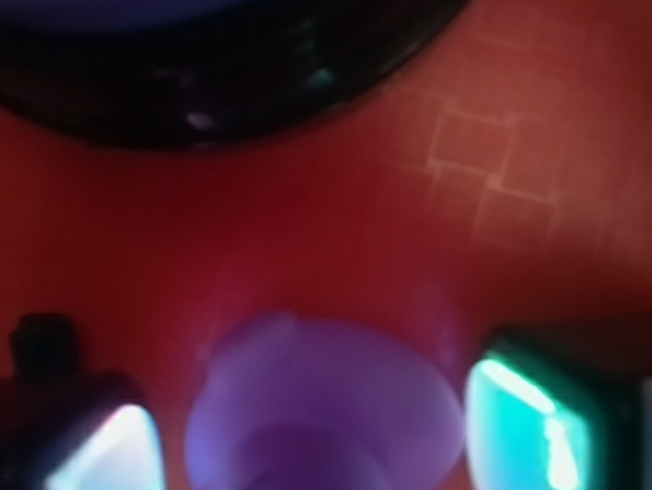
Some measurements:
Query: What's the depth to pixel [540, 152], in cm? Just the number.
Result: 6.3
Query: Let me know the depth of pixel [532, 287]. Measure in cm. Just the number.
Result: 6.5
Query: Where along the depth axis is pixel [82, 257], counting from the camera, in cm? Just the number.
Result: 6.5
